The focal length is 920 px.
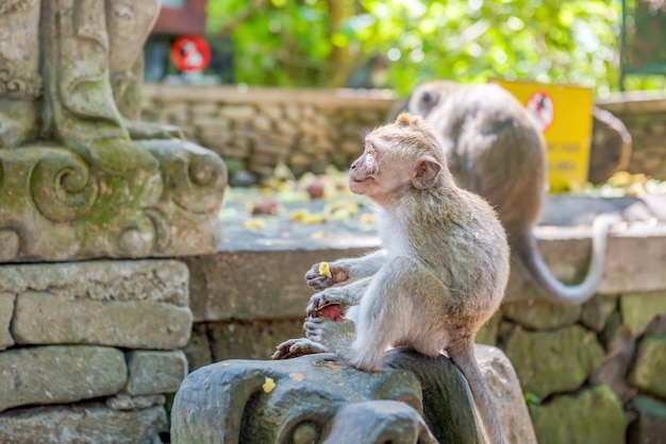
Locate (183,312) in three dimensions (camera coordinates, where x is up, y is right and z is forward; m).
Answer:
(-0.37, -0.62, 3.80)

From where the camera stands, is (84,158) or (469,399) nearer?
(469,399)

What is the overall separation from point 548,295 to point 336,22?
29.9 feet

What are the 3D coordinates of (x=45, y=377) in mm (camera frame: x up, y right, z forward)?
(-607, -1120, 3596)

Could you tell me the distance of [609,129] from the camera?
8.01 meters

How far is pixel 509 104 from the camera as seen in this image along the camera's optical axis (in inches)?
213

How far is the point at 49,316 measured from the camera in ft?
11.8

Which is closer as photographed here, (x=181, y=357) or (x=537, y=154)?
(x=181, y=357)

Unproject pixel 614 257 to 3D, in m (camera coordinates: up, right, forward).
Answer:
(-0.20, 1.59, 5.21)

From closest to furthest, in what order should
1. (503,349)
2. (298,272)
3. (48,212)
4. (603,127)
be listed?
1. (48,212)
2. (298,272)
3. (503,349)
4. (603,127)

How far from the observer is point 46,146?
3.63m

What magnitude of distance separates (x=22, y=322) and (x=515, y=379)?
1889 mm

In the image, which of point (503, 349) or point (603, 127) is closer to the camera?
point (503, 349)

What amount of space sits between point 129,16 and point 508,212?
2425mm

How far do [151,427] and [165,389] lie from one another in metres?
0.16

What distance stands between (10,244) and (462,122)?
298cm

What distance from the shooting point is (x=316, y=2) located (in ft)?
46.9

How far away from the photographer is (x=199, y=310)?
161 inches

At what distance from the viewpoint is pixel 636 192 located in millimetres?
7105

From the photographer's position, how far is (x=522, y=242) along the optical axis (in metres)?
4.98

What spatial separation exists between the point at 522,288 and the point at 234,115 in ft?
16.3

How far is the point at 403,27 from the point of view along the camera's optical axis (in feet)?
37.9

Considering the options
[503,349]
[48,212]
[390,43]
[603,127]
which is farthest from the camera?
[390,43]
